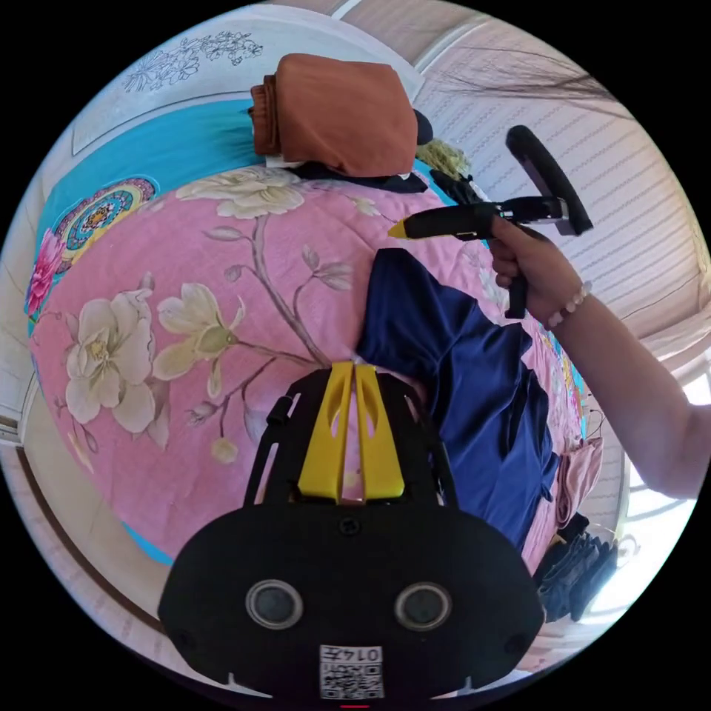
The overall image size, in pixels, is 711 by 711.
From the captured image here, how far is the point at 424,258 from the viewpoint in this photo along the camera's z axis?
13.84 inches

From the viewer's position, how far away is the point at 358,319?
0.776ft

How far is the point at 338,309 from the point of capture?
0.23 metres

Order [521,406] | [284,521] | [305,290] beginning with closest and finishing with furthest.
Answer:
[284,521]
[305,290]
[521,406]

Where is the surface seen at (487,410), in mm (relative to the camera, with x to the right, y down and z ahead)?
(216, 81, 305)

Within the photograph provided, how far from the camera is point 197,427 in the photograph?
135mm

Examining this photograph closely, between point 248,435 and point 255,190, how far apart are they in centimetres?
34.1

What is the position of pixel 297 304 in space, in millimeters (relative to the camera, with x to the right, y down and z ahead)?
(-64, -61, 205)

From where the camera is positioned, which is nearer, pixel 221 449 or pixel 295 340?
pixel 221 449

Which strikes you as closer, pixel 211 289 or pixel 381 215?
pixel 211 289

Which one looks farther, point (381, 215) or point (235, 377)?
point (381, 215)

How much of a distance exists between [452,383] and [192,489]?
0.32 m

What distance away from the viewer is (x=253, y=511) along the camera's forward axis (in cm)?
4.6

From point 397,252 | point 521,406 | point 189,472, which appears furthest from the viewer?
point 521,406

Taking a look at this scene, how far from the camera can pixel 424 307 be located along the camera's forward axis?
0.892ft

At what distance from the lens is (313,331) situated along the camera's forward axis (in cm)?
20.5

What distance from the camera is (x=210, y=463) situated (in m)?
0.13

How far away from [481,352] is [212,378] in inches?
15.64

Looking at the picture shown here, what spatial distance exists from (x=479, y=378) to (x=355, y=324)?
238mm

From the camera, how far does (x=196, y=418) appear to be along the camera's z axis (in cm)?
13.7

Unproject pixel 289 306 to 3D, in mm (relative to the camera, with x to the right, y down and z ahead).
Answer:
(-70, -57, 200)

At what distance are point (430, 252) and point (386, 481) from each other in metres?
0.42

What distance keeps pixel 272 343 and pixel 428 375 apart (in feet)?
0.60
